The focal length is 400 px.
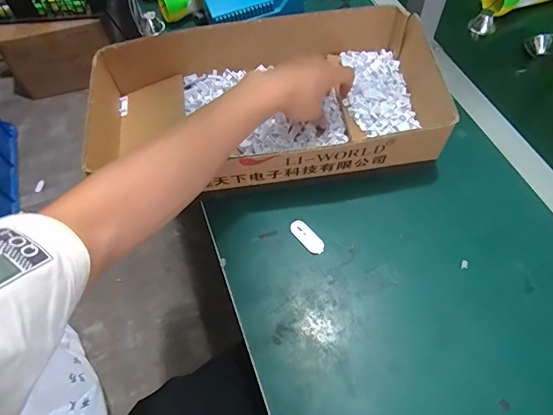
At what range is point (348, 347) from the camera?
1.347ft

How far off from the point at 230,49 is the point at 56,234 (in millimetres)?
399

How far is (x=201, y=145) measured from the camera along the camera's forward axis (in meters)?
0.377

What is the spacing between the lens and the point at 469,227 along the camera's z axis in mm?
475

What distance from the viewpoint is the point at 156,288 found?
1.224 m

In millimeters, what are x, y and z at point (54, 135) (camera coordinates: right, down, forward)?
(-912, -296, 1645)

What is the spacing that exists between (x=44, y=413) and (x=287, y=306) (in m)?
0.794

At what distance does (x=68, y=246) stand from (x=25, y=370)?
0.081 m

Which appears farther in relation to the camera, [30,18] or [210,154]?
[30,18]

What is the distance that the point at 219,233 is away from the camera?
481 millimetres

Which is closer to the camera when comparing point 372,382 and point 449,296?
point 372,382

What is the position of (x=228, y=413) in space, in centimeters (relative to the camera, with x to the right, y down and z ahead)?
(-6.8, 29.3, 56.4)

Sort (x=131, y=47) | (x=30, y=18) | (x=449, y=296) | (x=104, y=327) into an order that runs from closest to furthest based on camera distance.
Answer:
(x=449, y=296) → (x=131, y=47) → (x=104, y=327) → (x=30, y=18)

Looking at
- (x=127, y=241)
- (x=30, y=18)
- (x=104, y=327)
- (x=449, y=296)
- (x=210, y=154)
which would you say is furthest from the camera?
(x=30, y=18)

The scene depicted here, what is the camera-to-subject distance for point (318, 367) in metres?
0.401

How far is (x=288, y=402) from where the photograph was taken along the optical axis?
38.6cm

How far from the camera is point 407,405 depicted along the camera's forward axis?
38.0cm

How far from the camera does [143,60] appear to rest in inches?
21.98

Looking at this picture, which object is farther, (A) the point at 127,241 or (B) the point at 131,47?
(B) the point at 131,47

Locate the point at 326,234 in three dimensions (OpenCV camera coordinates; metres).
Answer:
(0.060, 0.033, 0.477)

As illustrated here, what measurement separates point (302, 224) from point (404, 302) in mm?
146

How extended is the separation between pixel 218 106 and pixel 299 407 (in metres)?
0.303

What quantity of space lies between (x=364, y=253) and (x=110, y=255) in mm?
273
